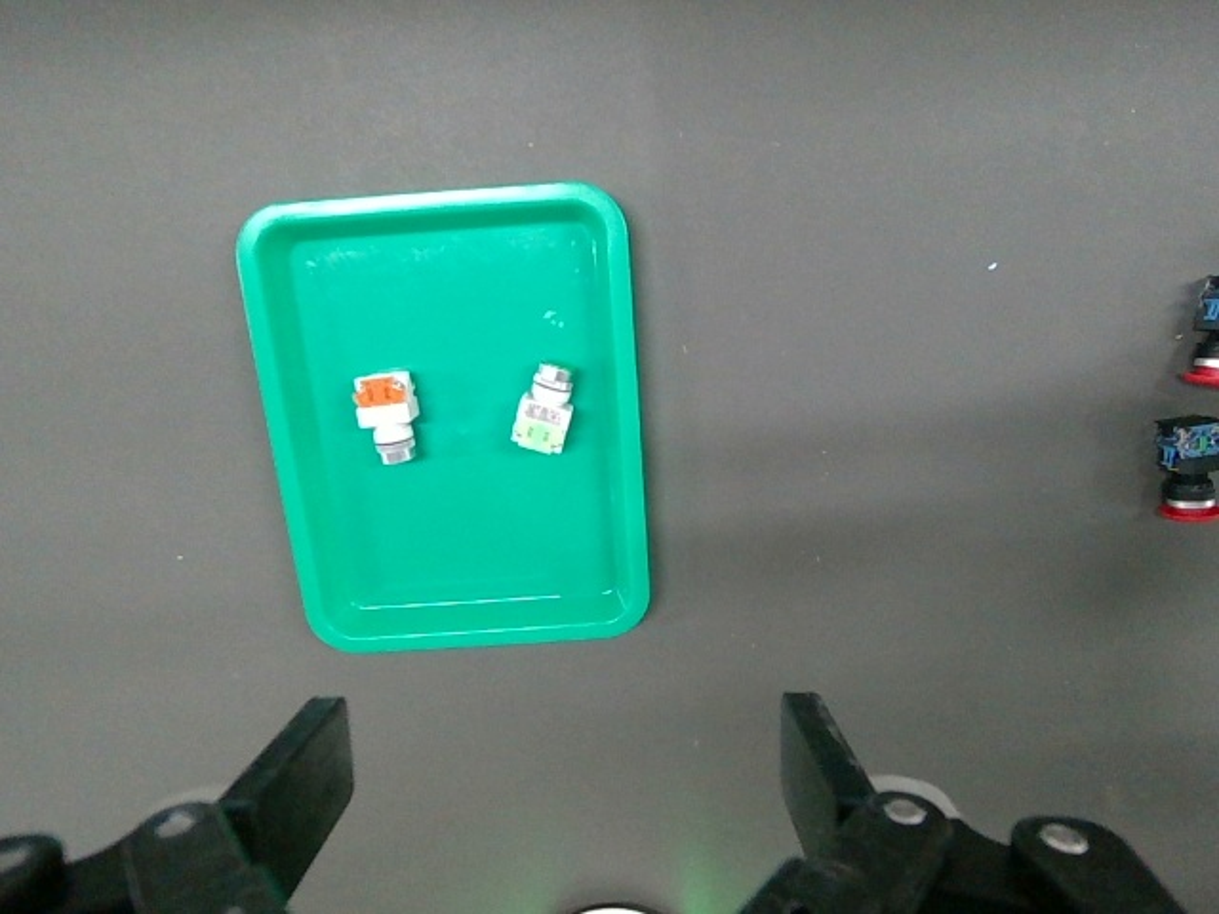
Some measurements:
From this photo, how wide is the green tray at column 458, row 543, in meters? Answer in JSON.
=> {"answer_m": 0.265}
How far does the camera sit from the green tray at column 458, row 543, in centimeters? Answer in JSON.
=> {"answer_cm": 57.7}
